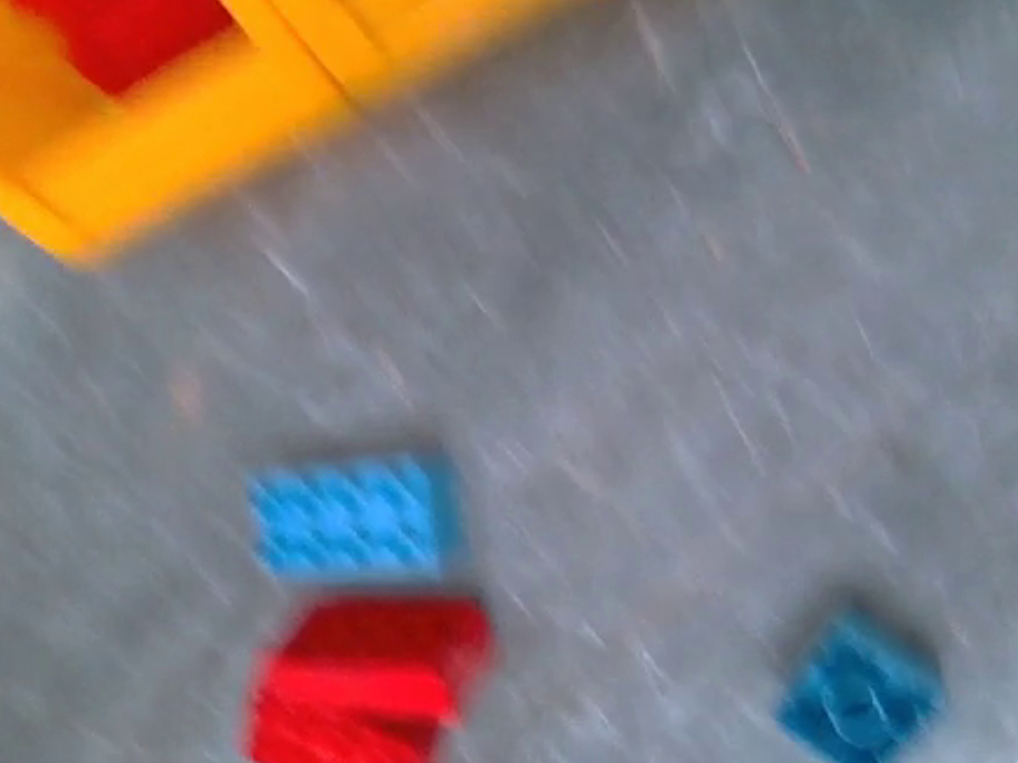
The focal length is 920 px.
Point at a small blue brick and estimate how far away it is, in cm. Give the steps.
Pixel: (859, 696)
Edges: (807, 655), (915, 734)
Span in pixels = √((915 − 807)² + (734 − 655)²) = 134 px
Real span ≈ 3.2 cm
Distance from the camera = focal length × real span / span in pixels = 920 × 3.2 / 134 = 22.0 cm
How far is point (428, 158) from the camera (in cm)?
27.7
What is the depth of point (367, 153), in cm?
28.5
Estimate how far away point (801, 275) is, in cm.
24.2
